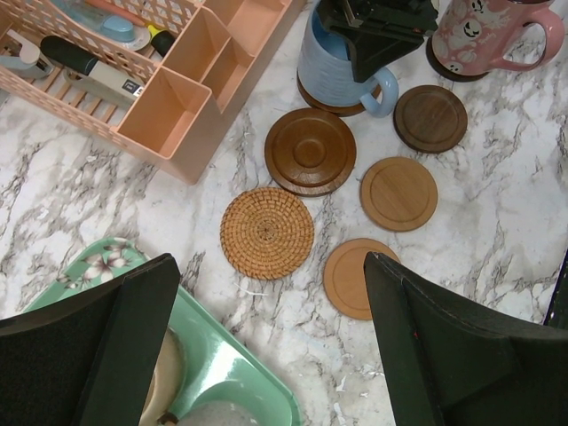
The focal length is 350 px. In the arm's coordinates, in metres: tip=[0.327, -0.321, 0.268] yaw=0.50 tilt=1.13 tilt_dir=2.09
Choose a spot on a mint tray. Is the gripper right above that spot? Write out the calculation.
Mint tray: pixel (224, 372)
Going straight down, the gripper lands at: (286, 289)
Offset right in the image ≈ -0.068 m
Offset up in the image ≈ -0.086 m
Image right, in the arm's axes = (cos(yaw), sin(yaw)) = (cos(0.50), sin(0.50)) = (0.878, 0.479)
Image up, in the arm's axes = (-sin(yaw), cos(yaw)) = (-0.479, 0.878)
Move = offset right × image right + offset up × image up = -0.068 × (0.878, 0.479) + (-0.086) × (-0.479, 0.878) = (-0.019, -0.108) m
New position = tip + move = (0.327, -0.321) + (-0.019, -0.108) = (0.308, -0.429) m
Length of the move = √((-0.019)² + (-0.108)²) = 0.110 m
Lined up (within 0.02 m)? 0.110 ≥ 0.02, so no
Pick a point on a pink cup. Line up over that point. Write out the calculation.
Pink cup: pixel (477, 30)
Going straight down, the gripper lands at: (286, 289)
Offset right in the image ≈ 0.204 m
Offset up in the image ≈ 0.258 m
Image right, in the arm's axes = (cos(yaw), sin(yaw)) = (cos(0.50), sin(0.50)) = (0.878, 0.479)
Image up, in the arm's axes = (-sin(yaw), cos(yaw)) = (-0.479, 0.878)
Move = offset right × image right + offset up × image up = 0.204 × (0.878, 0.479) + 0.258 × (-0.479, 0.878) = (0.056, 0.324) m
New position = tip + move = (0.327, -0.321) + (0.056, 0.324) = (0.383, 0.003) m
Length of the move = √(0.056² + 0.324²) = 0.329 m
Already lined up (within 0.02 m)? 0.329 ≥ 0.02, so no
